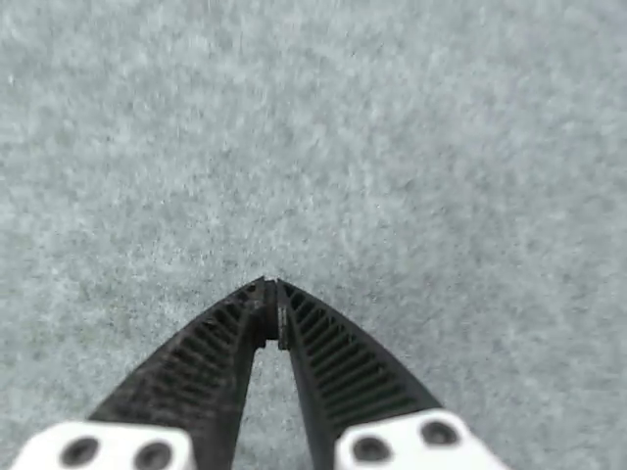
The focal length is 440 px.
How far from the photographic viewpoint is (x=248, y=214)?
0.201m

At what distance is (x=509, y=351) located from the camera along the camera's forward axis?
20.2 cm

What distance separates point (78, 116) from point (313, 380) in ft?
0.561

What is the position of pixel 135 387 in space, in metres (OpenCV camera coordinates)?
(-0.035, 0.032, 0.090)

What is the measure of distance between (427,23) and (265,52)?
9.2 cm

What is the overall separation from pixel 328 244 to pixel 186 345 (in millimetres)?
107

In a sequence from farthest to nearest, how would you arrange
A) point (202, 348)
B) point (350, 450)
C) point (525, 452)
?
point (525, 452)
point (202, 348)
point (350, 450)

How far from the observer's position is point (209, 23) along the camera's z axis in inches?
8.85

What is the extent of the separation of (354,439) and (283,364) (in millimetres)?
113

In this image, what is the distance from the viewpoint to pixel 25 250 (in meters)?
0.184

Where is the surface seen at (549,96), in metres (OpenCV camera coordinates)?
(0.131, -0.073, 0.243)

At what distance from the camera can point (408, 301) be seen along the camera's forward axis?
0.660 ft

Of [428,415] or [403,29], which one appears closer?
[428,415]

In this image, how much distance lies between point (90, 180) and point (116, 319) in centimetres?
6.2

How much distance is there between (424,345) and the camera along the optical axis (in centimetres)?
19.7

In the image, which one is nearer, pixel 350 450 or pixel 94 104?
pixel 350 450

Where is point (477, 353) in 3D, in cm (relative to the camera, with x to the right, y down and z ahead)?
(7.6, 5.6, 19.9)

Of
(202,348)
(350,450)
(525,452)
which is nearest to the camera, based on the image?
(350,450)

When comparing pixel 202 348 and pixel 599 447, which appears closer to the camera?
pixel 202 348

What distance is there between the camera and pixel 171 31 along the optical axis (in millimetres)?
221

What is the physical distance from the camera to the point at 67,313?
0.589ft

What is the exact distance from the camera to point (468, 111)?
23.2cm

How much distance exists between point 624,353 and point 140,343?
22.0 cm
